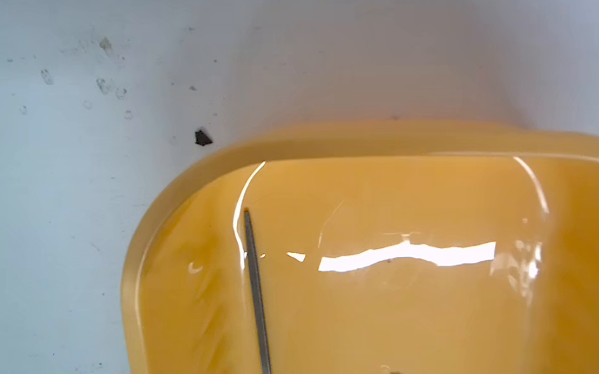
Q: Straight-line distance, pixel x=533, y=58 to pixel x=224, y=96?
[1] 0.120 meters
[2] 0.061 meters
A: 1
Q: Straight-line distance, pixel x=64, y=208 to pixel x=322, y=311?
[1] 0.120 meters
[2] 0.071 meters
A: 1
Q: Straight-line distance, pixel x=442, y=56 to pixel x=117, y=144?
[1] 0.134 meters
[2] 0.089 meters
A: 1
